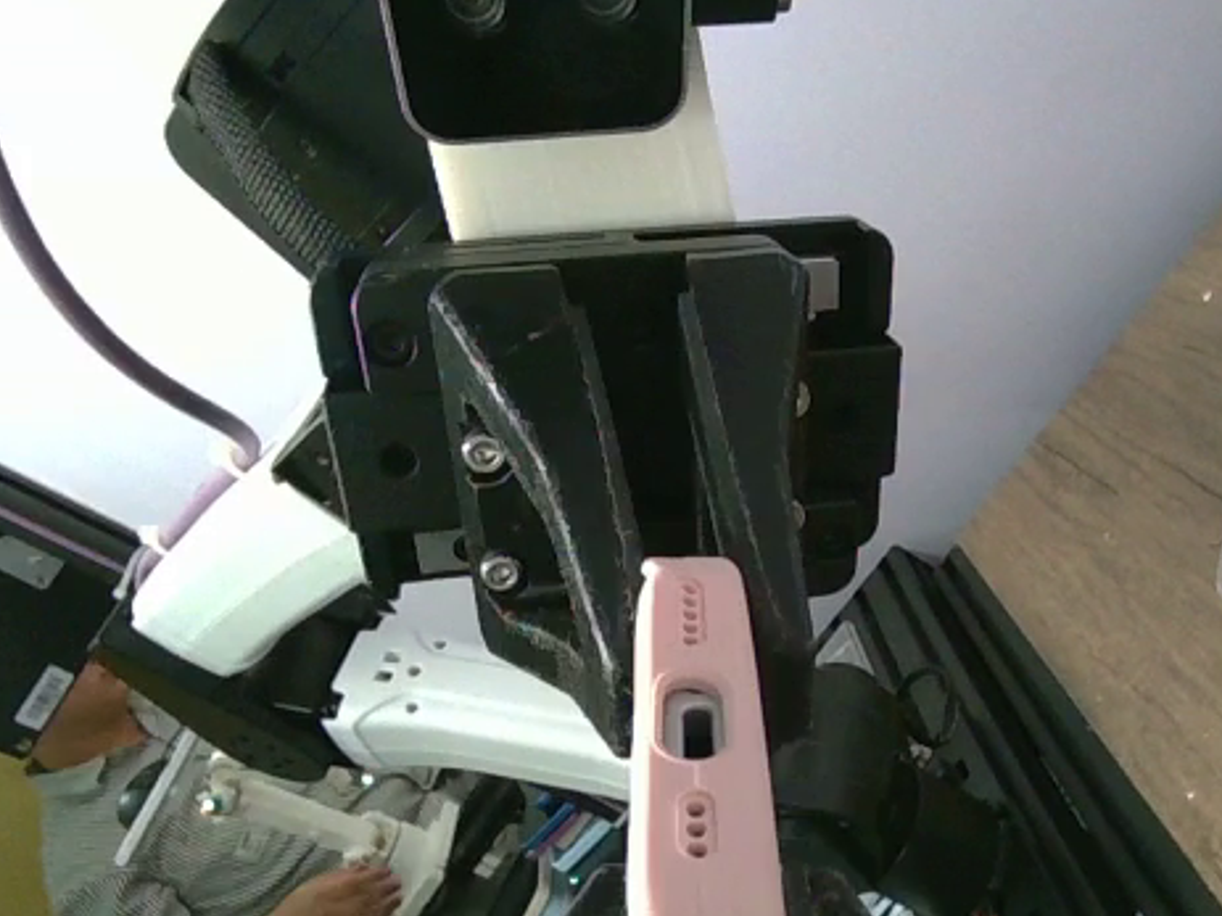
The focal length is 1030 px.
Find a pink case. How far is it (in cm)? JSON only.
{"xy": [703, 893], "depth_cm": 7.3}
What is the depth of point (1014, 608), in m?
0.59
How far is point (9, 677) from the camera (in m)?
0.82
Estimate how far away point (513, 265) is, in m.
0.16
